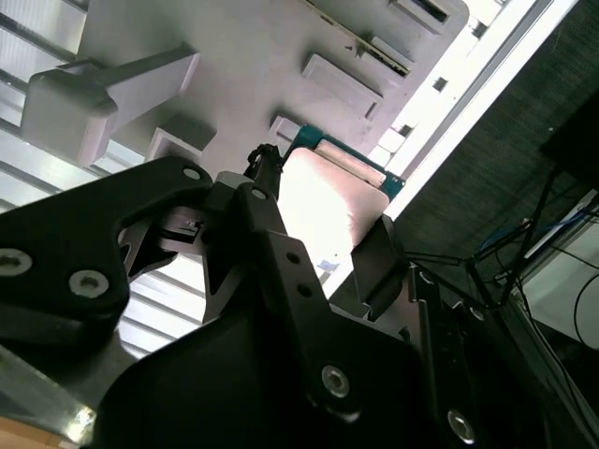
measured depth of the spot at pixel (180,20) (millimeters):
246
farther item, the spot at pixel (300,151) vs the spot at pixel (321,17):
spot at pixel (321,17)
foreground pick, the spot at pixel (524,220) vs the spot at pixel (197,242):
spot at pixel (197,242)
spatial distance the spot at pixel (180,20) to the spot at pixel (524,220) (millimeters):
1303
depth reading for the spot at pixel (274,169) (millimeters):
135
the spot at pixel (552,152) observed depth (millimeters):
1102
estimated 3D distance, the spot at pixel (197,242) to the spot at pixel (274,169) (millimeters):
42
